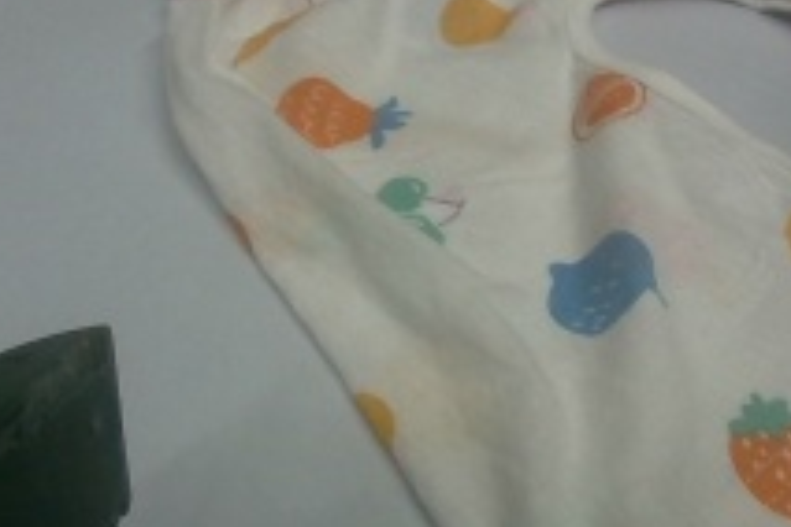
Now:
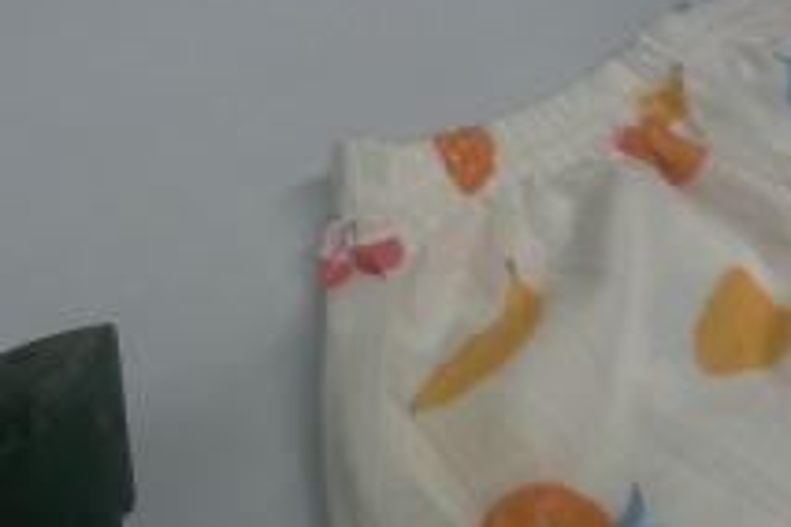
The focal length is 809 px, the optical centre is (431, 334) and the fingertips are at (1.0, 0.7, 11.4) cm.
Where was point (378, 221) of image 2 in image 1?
out of view
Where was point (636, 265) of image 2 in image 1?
out of view
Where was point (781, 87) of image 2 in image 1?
out of view
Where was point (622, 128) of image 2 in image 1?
out of view
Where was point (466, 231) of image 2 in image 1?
out of view
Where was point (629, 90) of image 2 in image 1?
out of view
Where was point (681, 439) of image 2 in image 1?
[430, 73]
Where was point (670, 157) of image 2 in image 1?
out of view
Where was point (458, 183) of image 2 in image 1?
out of view
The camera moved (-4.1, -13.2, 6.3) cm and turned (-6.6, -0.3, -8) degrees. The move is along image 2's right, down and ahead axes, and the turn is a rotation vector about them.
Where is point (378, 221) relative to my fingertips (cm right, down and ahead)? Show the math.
Match in image 1: out of view, so can't triangulate
Depth by eye ≈ 18.7 cm
Right of the camera = (x - centre x) × depth / focal length = (378 - 431) × 18.7 / 809 = -1.2 cm
Down from the camera = (y - centre y) × depth / focal length = (221 - 334) × 18.7 / 809 = -2.6 cm
Offset = (right, down, depth) - fingertips = (-1.2, -2.6, 18.7) - (1.0, 0.7, 11.4) = (-2.2, -3.3, 7.3) cm
Between the fingers? no
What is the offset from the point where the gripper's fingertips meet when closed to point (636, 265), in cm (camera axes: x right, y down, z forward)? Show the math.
Match in image 1: out of view, so can't triangulate
Depth by eye ≈ 19.3 cm
Right of the camera = (x - centre x) × depth / focal length = (636 - 431) × 19.3 / 809 = 4.9 cm
Down from the camera = (y - centre y) × depth / focal length = (265 - 334) × 19.3 / 809 = -1.6 cm
Offset = (right, down, depth) - fingertips = (4.9, -1.6, 19.3) - (1.0, 0.7, 11.4) = (3.9, -2.3, 7.9) cm
Between the fingers? no
